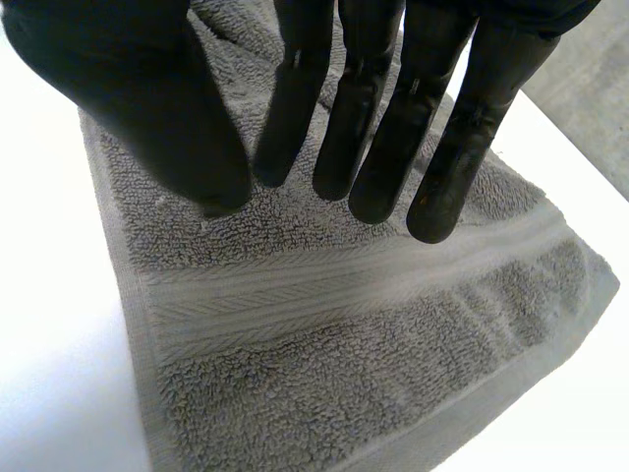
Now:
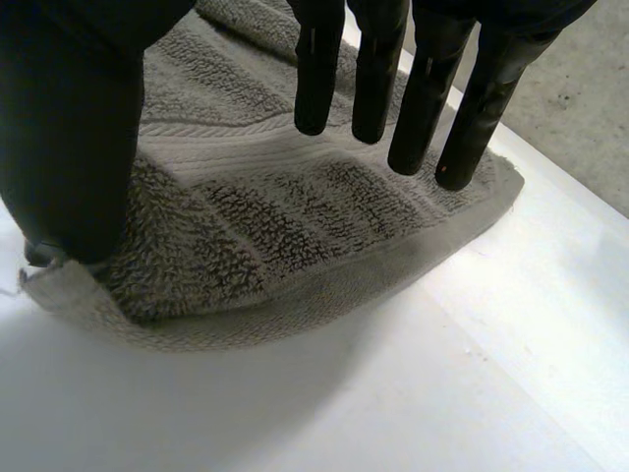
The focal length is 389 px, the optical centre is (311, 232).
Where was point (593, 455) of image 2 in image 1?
out of view
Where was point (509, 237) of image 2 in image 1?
[587, 363]
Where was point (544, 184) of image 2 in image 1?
out of view
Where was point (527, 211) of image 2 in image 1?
[614, 323]
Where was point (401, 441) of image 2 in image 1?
out of view
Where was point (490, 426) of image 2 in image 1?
out of view
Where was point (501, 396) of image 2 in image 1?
out of view
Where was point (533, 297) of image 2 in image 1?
[599, 444]
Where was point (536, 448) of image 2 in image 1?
out of view
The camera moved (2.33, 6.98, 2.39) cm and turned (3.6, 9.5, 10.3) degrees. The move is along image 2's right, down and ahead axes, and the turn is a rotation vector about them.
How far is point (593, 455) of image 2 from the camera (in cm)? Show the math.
In image 1: out of view, so can't triangulate
Depth by eye ~ 14.1 cm
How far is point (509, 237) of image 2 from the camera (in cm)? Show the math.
In image 1: (587, 363)
Lens distortion: small
Without the rotation = (587, 363) rotated by (-3.6, -9.5, -10.3) degrees = (522, 334)
Disparity in y = 334 - 237 = 97 px
Pixels from centre = 334 - 232 = 102 px
Depth = (focal length * move down - pixels from centre * move ahead) / disparity = (389 * 6.98 - 102 * 2.39) / 97 = (2715.22 - 243.78) / 97 = 2471.44 / 97 = 25.5 cm
